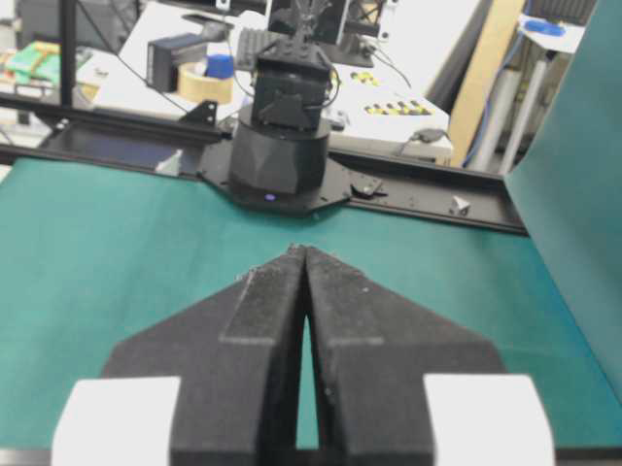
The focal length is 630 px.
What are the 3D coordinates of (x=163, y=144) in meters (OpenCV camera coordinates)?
(-0.204, -0.140, 0.899)

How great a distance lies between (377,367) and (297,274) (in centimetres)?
5.4

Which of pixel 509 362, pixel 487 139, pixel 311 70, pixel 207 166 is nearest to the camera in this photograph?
pixel 509 362

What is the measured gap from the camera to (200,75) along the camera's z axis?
110.4 centimetres

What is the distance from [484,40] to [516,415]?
270.7cm

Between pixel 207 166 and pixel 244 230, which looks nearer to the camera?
pixel 244 230

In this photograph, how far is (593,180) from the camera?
0.62m

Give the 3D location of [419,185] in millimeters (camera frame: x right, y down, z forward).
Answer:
(165, -83, 926)

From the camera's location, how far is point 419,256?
0.75 metres

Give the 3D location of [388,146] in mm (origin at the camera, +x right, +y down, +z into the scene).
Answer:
(140, -165, 1085)

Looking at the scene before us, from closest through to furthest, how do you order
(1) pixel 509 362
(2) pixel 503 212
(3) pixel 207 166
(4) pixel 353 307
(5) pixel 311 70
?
(4) pixel 353 307 → (1) pixel 509 362 → (5) pixel 311 70 → (3) pixel 207 166 → (2) pixel 503 212

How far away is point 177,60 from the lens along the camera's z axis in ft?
3.54

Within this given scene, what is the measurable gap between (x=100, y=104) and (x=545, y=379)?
2.501 feet

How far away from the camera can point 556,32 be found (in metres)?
2.41

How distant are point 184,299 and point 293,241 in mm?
171

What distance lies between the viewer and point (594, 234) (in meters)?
0.61

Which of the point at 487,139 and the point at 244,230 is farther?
the point at 487,139

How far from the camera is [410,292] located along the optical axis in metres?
0.69

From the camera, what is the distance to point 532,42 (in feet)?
8.36

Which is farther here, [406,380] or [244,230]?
[244,230]

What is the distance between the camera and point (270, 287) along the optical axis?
0.391ft
